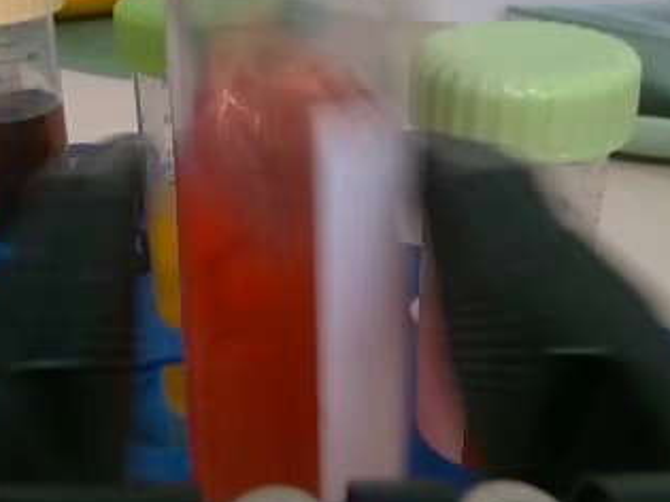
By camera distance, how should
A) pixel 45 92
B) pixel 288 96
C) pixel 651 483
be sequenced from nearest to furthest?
pixel 651 483 < pixel 288 96 < pixel 45 92

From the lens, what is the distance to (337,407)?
0.111 meters

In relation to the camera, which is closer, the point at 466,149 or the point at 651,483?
the point at 651,483

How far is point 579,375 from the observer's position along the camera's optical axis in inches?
3.19

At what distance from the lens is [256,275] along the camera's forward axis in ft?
0.343

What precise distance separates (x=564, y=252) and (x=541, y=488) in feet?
0.077

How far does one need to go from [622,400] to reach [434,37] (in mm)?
74

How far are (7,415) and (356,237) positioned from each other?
0.153ft

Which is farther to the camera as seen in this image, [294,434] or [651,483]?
[294,434]

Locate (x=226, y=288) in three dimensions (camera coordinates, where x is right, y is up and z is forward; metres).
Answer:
(-0.014, -0.005, 0.106)

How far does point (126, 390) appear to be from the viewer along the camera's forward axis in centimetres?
7.8

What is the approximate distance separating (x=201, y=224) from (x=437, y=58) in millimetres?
47

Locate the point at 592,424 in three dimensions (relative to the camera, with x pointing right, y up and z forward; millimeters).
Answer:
(23, -15, 82)

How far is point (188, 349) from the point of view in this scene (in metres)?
0.115

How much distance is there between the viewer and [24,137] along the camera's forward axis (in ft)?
0.706

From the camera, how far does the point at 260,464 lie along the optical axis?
115 millimetres

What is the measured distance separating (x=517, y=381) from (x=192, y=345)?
0.153ft

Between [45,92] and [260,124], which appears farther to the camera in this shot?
[45,92]

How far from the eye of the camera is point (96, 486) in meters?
0.062

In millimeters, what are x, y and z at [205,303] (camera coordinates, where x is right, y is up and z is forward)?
(-17, -7, 109)

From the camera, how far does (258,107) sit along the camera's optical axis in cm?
9.5

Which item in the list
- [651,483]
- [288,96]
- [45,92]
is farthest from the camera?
[45,92]
